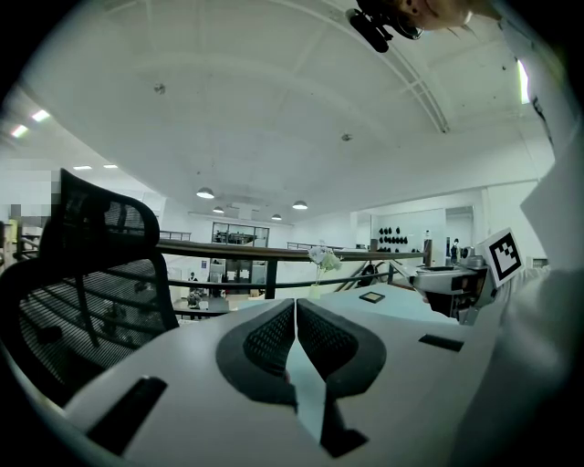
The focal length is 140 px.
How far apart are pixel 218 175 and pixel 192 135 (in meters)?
1.810

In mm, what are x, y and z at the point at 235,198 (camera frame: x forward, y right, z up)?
(5906, -2589, 1559)

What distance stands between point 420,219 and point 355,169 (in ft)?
9.285

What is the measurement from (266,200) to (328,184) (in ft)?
9.434

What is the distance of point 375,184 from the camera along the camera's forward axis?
3401mm

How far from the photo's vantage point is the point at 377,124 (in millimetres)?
2131

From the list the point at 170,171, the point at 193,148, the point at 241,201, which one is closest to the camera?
the point at 193,148

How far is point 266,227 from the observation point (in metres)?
7.138

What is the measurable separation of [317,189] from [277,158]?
2075mm

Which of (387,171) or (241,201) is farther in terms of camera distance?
(241,201)

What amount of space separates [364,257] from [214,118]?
3546mm

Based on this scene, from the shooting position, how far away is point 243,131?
2624 mm

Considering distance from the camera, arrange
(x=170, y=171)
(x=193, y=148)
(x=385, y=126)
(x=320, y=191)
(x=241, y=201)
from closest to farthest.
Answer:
1. (x=385, y=126)
2. (x=193, y=148)
3. (x=170, y=171)
4. (x=320, y=191)
5. (x=241, y=201)

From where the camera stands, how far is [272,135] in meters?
2.790

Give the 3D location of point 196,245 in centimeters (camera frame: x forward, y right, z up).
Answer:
(62.7, -49.7, -6.9)

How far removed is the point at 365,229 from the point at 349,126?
3478mm

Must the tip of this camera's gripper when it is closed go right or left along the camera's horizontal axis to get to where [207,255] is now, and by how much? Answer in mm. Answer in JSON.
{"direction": "left", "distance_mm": 456}

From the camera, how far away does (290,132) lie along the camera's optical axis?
106.95 inches

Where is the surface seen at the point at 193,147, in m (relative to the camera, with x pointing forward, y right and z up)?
(2.701, -2.492, 2.155)

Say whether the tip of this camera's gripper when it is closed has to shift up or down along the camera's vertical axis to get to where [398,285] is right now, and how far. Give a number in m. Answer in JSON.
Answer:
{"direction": "down", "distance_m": 0.441}

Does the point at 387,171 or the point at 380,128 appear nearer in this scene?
the point at 380,128

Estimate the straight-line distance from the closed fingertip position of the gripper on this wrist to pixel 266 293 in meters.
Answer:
0.765

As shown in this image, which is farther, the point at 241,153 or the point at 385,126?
the point at 241,153

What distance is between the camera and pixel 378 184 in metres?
3.335

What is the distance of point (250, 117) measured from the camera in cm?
227.4

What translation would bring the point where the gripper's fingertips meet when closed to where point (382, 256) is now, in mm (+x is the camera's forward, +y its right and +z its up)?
(1092, 875, -185)

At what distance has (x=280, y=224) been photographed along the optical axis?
7.340 m
